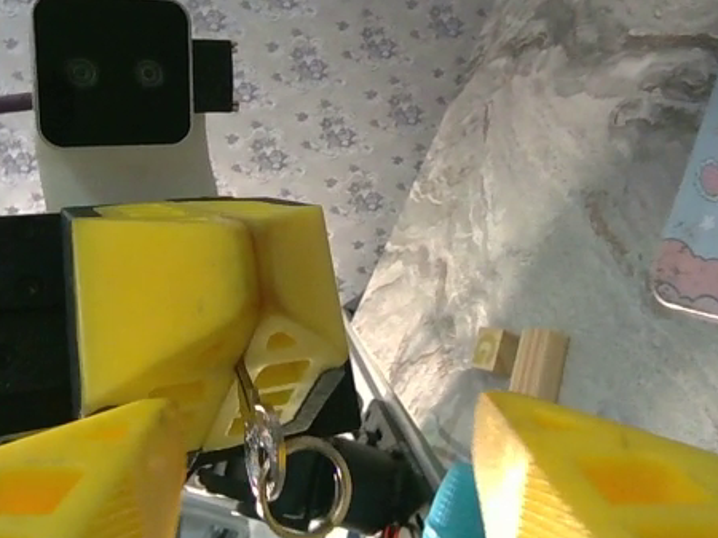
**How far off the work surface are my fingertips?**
I'd estimate 21.8 cm.

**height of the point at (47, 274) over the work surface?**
Its height is 27.3 cm.

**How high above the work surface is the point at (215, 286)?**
It's 24.1 cm up.

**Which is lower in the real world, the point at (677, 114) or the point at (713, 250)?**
It's the point at (677, 114).

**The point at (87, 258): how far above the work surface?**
Its height is 26.1 cm.

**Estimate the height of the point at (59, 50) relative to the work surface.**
It's 29.4 cm up.

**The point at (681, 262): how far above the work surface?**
It's 7.4 cm up.

